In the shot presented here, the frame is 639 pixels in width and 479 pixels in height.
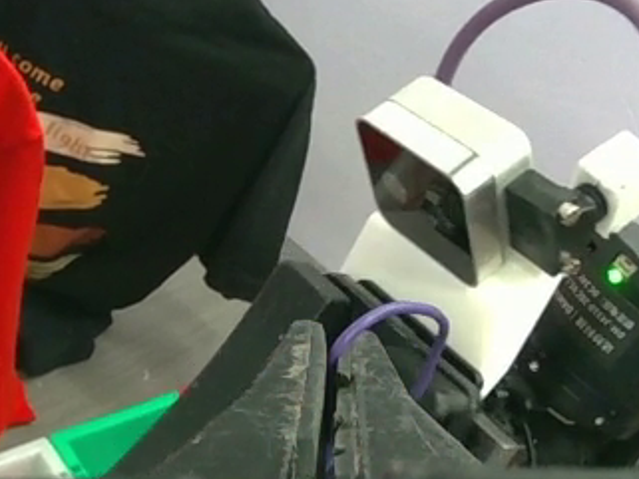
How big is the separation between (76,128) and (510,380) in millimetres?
523

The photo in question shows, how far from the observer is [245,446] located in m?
0.088

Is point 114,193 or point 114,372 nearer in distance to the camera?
point 114,193

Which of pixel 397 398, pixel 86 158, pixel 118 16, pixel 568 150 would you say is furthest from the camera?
pixel 568 150

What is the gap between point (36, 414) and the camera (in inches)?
29.54

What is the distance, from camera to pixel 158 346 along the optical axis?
874 millimetres

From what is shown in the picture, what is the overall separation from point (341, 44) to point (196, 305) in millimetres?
355

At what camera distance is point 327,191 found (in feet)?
3.583

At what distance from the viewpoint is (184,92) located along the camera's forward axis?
0.694 m

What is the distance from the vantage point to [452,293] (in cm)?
24.9

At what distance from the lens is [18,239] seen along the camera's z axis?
0.501 metres

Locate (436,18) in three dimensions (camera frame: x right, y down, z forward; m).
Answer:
(0.131, -0.246, 0.952)

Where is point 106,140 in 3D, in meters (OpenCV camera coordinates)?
(-0.177, -0.083, 0.721)

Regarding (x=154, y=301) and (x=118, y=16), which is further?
(x=154, y=301)

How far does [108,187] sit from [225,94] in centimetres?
13.7

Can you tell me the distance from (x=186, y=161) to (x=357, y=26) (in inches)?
14.64

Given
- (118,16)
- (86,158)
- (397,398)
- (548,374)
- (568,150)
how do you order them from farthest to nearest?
1. (568,150)
2. (86,158)
3. (118,16)
4. (548,374)
5. (397,398)

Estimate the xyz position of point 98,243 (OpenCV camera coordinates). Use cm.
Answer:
(-20.2, 0.3, 79.1)

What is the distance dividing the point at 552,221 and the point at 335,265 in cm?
88.7

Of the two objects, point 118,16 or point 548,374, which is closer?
point 548,374

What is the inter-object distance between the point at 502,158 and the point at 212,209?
1.771 ft

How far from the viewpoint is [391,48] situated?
0.993 meters

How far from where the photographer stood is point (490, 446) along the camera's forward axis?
0.231 m
